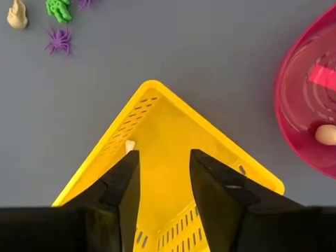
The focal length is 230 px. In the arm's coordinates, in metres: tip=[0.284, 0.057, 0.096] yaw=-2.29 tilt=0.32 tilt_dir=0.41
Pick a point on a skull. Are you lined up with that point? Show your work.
Skull: pixel (330, 134)
Spot straight below the gripper: (187, 122)
Error right in the image: about 0.103 m
Error up in the image: about 0.000 m
Image right, in the arm's axes = (cos(yaw), sin(yaw)) = (cos(-2.29), sin(-2.29)) = (-0.659, -0.752)
Image up, in the arm's axes = (-sin(yaw), cos(yaw)) = (0.752, -0.659)
Move = error right * image right + error up * image up = 0.103 * (-0.659, -0.752) + 0.000 * (0.752, -0.659) = (-0.068, -0.077) m
New position = tip + move = (0.284, 0.057) + (-0.068, -0.077) = (0.216, -0.020) m
Distance to move = sqrt((-0.068)^2 + (-0.077)^2) = 0.103 m
Lined up (within 0.02 m)? 0.103 >= 0.02, so no
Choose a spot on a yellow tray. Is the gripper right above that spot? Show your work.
Yellow tray: pixel (160, 140)
Spot straight below the gripper: (187, 122)
Error right in the image: about -0.023 m
Error up in the image: about -0.018 m
Image right, in the arm's axes = (cos(yaw), sin(yaw)) = (cos(-2.29), sin(-2.29)) = (-0.659, -0.752)
Image up, in the arm's axes = (-sin(yaw), cos(yaw)) = (0.752, -0.659)
Move = error right * image right + error up * image up = -0.023 * (-0.659, -0.752) + (-0.018) * (0.752, -0.659) = (0.002, 0.029) m
New position = tip + move = (0.284, 0.057) + (0.002, 0.029) = (0.286, 0.086) m
Distance to move = sqrt(0.002^2 + 0.029^2) = 0.029 m
Lined up (within 0.02 m)? 0.029 >= 0.02, so no
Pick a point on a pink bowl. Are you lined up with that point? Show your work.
Pink bowl: pixel (298, 83)
Spot straight below the gripper: (187, 122)
Error right in the image: about 0.082 m
Error up in the image: about 0.036 m
Image right, in the arm's axes = (cos(yaw), sin(yaw)) = (cos(-2.29), sin(-2.29)) = (-0.659, -0.752)
Image up, in the arm's axes = (-sin(yaw), cos(yaw)) = (0.752, -0.659)
Move = error right * image right + error up * image up = 0.082 * (-0.659, -0.752) + 0.036 * (0.752, -0.659) = (-0.027, -0.085) m
New position = tip + move = (0.284, 0.057) + (-0.027, -0.085) = (0.257, -0.028) m
Distance to move = sqrt((-0.027)^2 + (-0.085)^2) = 0.089 m
Lined up (within 0.02 m)? 0.089 >= 0.02, so no
